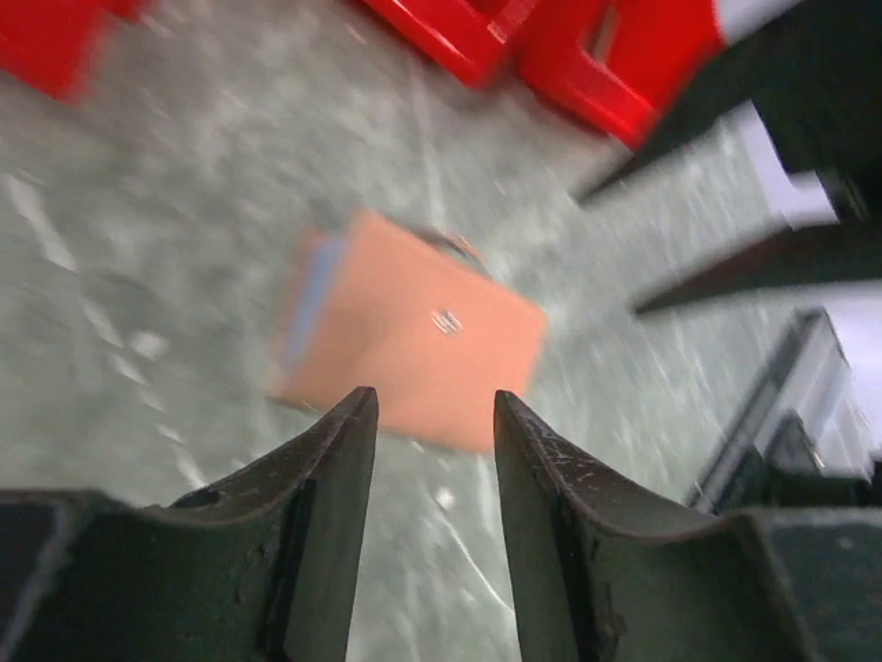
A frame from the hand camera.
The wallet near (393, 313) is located 6.5 centimeters from the end effector's fingertips.
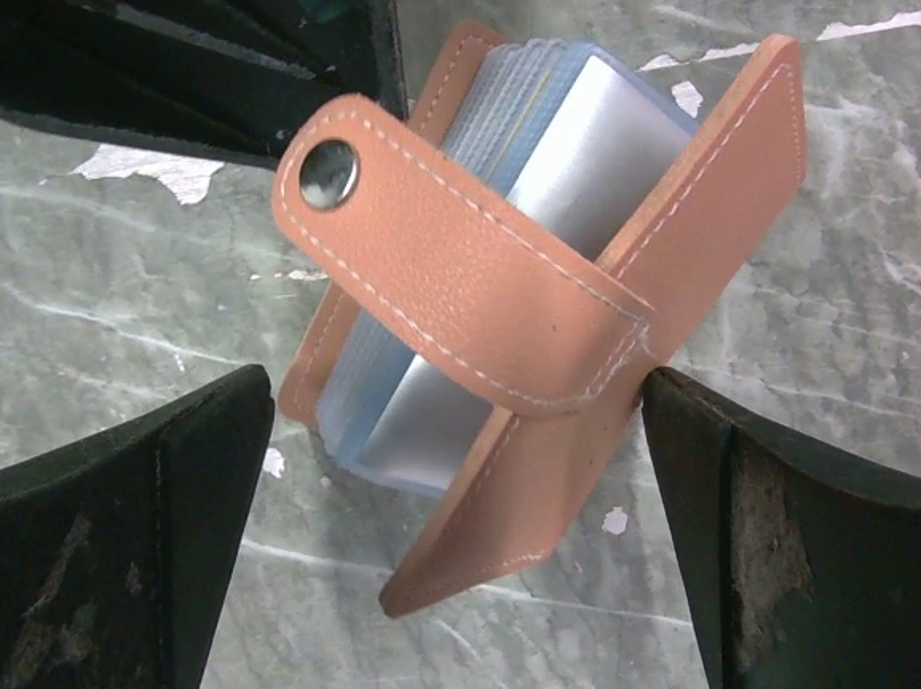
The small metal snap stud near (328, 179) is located 7.7 centimeters from the end effector's fingertips.
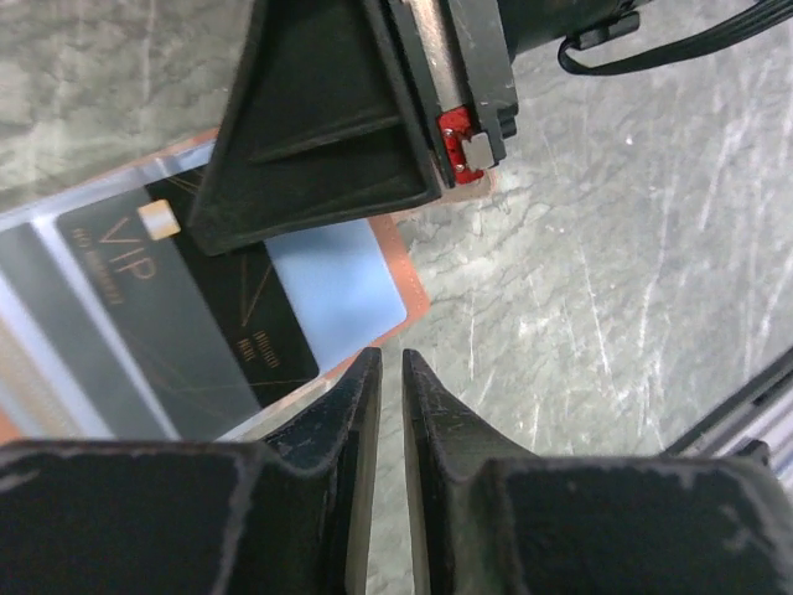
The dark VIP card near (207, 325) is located 6.7 centimeters from the end effector's fingertips.
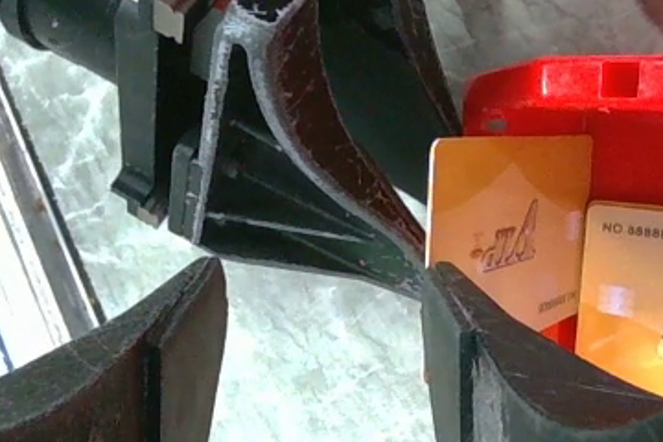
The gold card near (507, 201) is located 5.7 centimeters from the end effector's fingertips.
